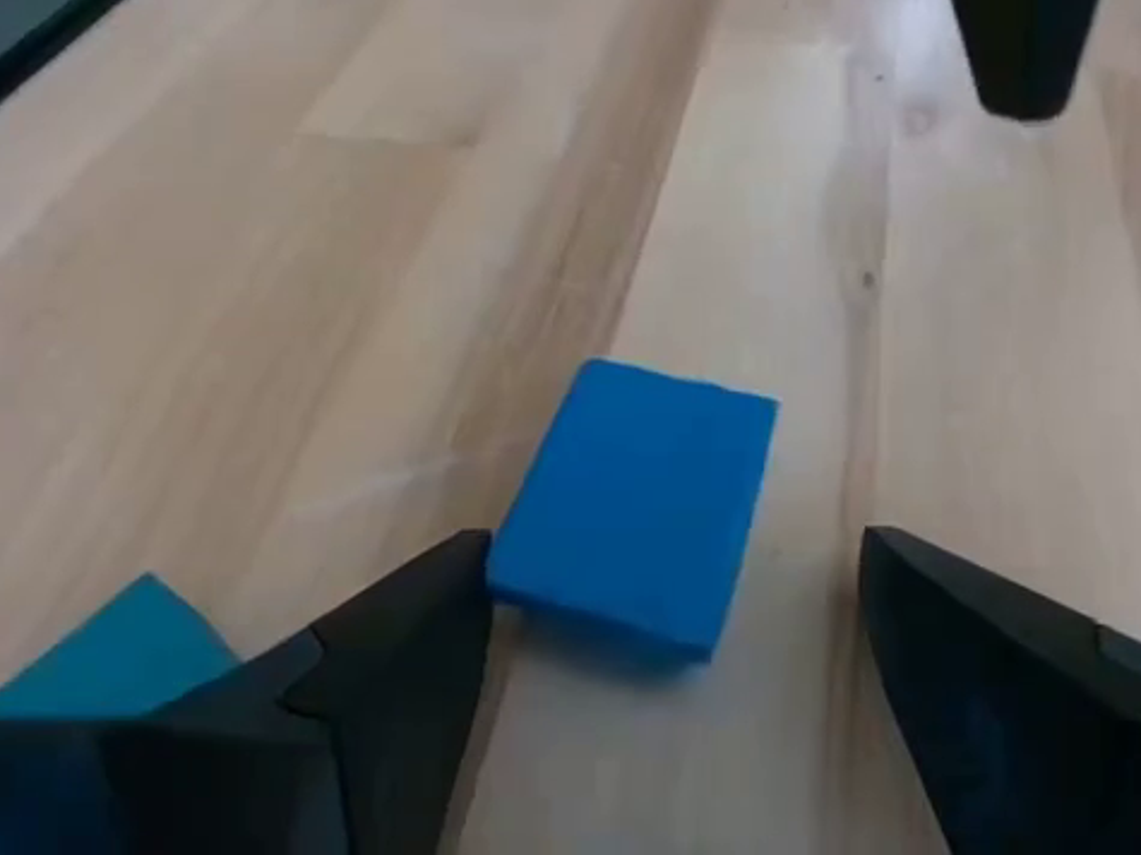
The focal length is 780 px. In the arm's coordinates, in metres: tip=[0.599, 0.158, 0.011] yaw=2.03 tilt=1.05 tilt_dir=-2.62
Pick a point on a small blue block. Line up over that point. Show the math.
Small blue block: pixel (620, 541)
Spot straight below the gripper: (673, 558)
Offset right in the picture ≈ -0.006 m
Offset up in the picture ≈ -0.005 m, ignoring height (the point only appears above the landing spot because of the viewpoint)
Picture right, in the arm's axes = (cos(yaw), sin(yaw)) = (cos(2.03), sin(2.03)) = (-0.443, 0.896)
Picture up, in the arm's axes = (-sin(yaw), cos(yaw)) = (-0.896, -0.443)
Move = offset right × picture right + offset up × picture up = -0.006 × (-0.443, 0.896) + (-0.005) × (-0.896, -0.443) = (0.007, -0.003) m
New position = tip + move = (0.599, 0.158) + (0.007, -0.003) = (0.606, 0.155) m
Length of the move = √(0.007² + (-0.003)²) = 0.008 m
Lined up already (within 0.02 m)? 0.008 < 0.02, so yes
